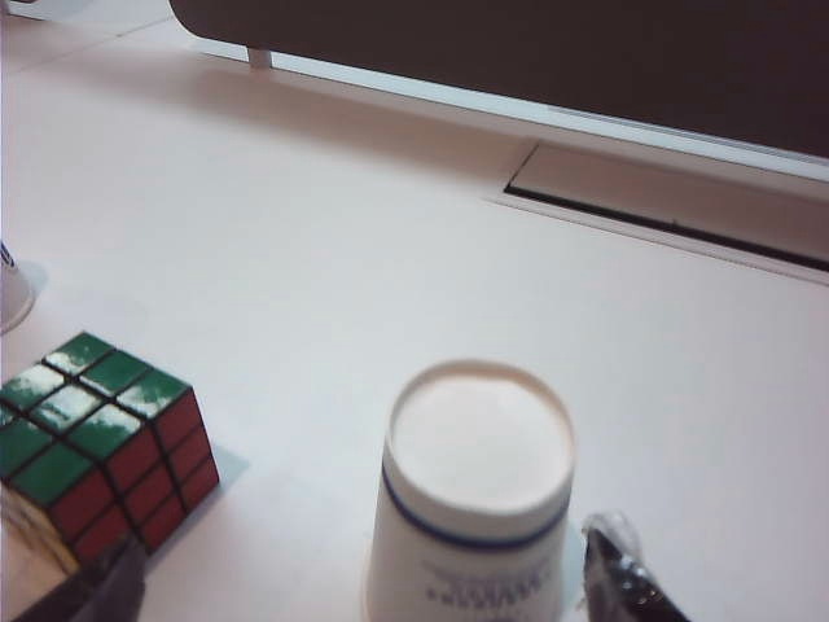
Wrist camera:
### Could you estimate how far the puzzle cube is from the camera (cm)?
18.6

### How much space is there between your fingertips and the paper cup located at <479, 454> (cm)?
6.6

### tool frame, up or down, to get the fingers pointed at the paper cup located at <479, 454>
down

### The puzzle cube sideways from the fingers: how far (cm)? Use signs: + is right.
-9.1

